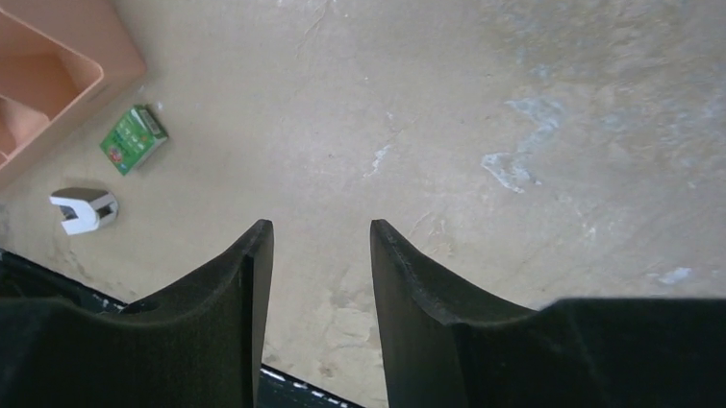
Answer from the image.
Question: How wide is the small green box at [136, 136] where the fingers would close on it (m)?
Answer: 0.035 m, roughly.

Question: How far is the small green box at [136, 136] from where the picture was taken (m)?
Answer: About 0.336 m.

